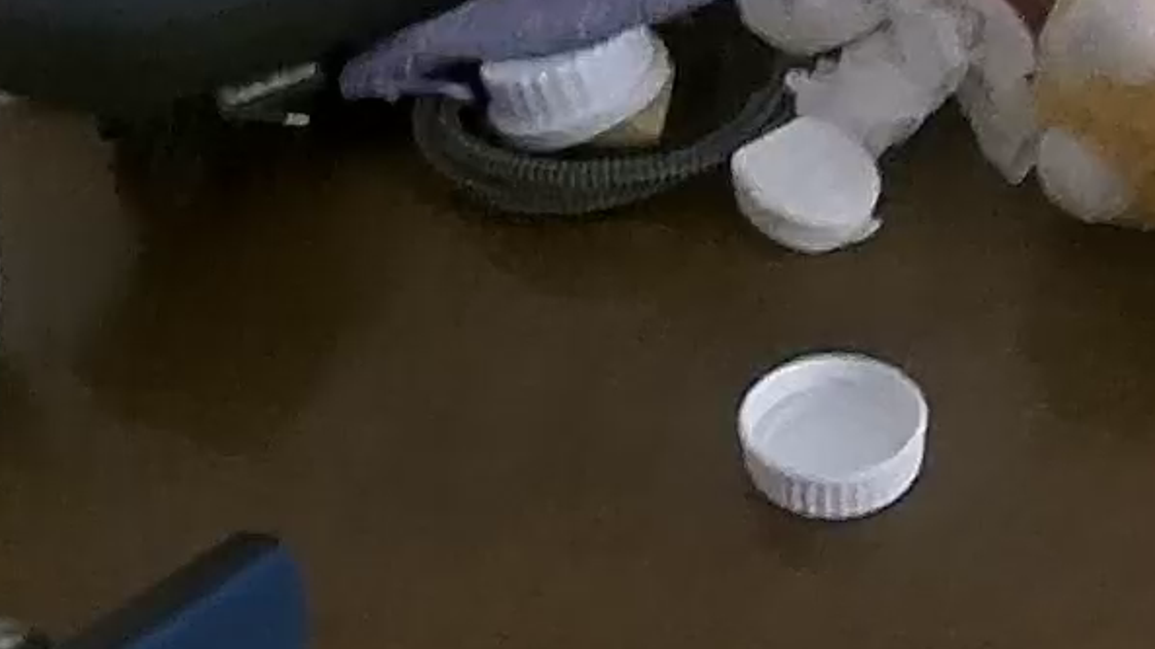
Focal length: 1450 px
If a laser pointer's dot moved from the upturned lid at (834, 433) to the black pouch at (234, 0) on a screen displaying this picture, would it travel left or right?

left

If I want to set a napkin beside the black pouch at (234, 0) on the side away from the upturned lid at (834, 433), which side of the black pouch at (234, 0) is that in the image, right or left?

left

